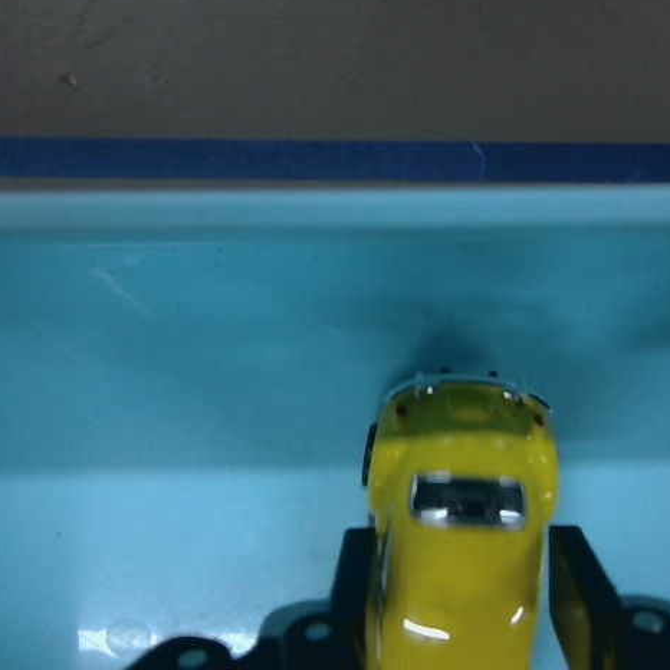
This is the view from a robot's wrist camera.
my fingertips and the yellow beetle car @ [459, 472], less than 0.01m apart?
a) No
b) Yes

a

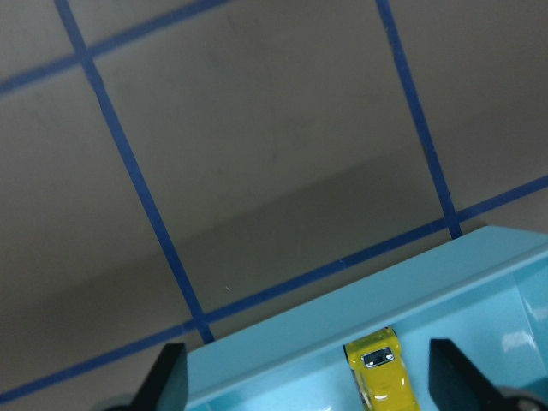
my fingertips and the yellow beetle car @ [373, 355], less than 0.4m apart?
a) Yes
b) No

a

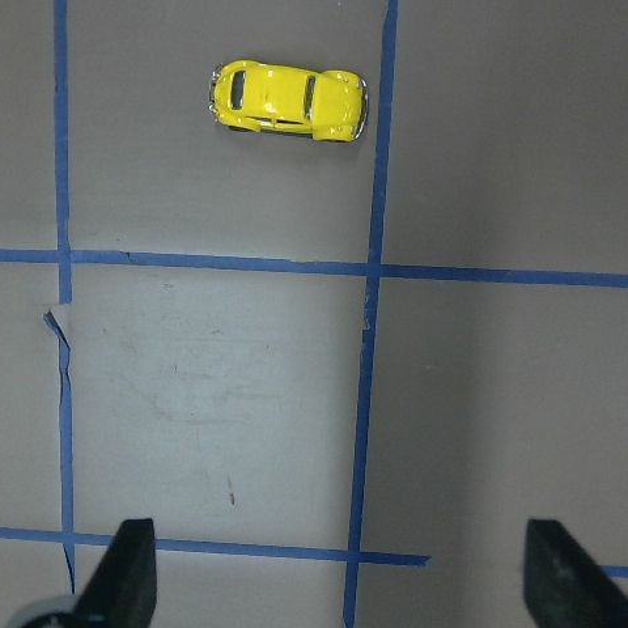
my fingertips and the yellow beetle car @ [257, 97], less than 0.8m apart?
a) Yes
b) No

a

